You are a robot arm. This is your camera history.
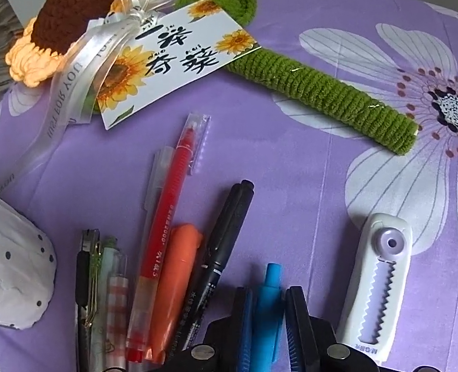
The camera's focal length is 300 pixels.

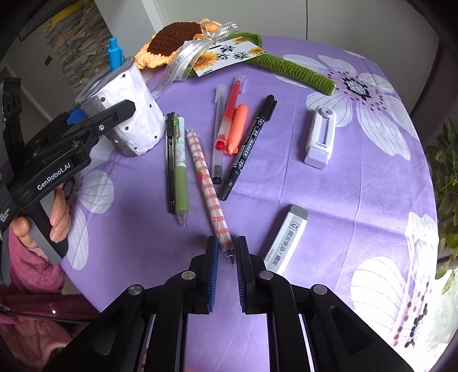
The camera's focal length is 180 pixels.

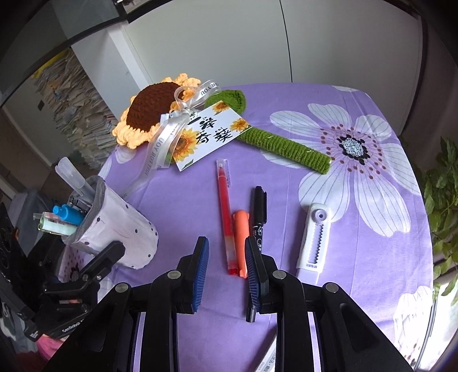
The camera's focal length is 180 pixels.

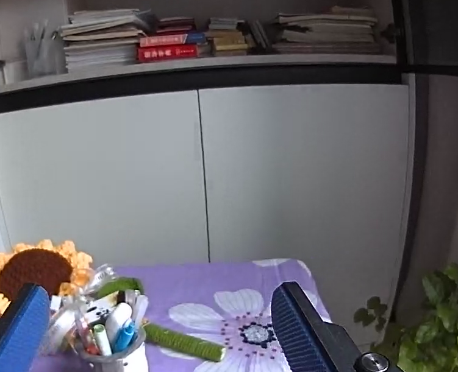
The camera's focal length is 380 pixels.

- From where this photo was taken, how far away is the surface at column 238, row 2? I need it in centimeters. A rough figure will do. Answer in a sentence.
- Judging by eye, the surface at column 238, row 2 is 104 centimetres from the camera.
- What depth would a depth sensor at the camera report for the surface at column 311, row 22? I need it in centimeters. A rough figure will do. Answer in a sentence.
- From the lens, the surface at column 311, row 22 is about 89 centimetres away.
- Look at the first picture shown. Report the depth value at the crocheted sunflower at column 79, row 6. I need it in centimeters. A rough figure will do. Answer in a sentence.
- The camera sees the crocheted sunflower at column 79, row 6 at a depth of 21 centimetres.
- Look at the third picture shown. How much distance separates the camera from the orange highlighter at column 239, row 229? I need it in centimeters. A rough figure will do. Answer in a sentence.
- The camera sees the orange highlighter at column 239, row 229 at a depth of 17 centimetres.
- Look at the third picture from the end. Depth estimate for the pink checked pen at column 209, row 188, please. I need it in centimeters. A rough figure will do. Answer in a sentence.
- The estimated depth of the pink checked pen at column 209, row 188 from the camera is 14 centimetres.
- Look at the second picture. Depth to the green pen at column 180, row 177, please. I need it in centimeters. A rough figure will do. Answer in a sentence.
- Measured from the camera, the green pen at column 180, row 177 is 15 centimetres away.
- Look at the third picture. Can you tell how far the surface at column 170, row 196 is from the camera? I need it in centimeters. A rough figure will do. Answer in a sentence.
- Seen from the camera, the surface at column 170, row 196 lies at a depth of 22 centimetres.
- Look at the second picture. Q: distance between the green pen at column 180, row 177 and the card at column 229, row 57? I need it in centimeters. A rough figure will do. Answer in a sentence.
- In the real scene, the green pen at column 180, row 177 and the card at column 229, row 57 are separated by 20 centimetres, point to point.
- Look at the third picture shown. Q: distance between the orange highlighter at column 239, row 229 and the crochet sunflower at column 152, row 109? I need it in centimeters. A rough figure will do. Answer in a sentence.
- Measured point to point, the orange highlighter at column 239, row 229 and the crochet sunflower at column 152, row 109 are 25 centimetres apart.
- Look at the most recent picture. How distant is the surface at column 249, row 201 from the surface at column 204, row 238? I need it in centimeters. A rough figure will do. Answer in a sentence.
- Between the surface at column 204, row 238 and the surface at column 249, row 201, the distance is 14 centimetres.
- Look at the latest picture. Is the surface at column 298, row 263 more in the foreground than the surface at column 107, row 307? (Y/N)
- N
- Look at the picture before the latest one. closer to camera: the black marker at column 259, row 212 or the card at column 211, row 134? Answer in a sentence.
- Of the card at column 211, row 134 and the black marker at column 259, row 212, the one nearer the lens is the black marker.
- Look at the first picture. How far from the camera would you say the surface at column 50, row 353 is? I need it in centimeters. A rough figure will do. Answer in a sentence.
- The surface at column 50, row 353 has a depth from the camera of 13 centimetres.
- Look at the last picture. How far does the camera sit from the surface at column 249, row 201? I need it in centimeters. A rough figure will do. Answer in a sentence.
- In camera coordinates, the surface at column 249, row 201 has a depth of 88 centimetres.
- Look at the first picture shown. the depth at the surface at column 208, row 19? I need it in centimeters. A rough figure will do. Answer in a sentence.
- Measured from the camera, the surface at column 208, row 19 is 20 centimetres away.
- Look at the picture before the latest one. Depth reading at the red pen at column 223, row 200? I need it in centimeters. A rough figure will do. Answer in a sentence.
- Relative to the camera, the red pen at column 223, row 200 sits at a depth of 19 centimetres.
